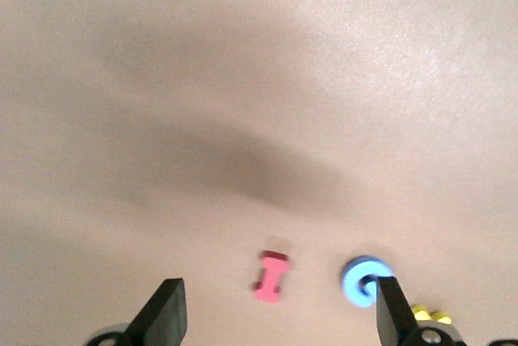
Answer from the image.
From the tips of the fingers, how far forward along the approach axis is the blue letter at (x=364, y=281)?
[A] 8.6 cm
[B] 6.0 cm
[A] 8.6 cm
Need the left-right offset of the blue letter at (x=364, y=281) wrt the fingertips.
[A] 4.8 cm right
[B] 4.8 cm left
[A] 4.8 cm right
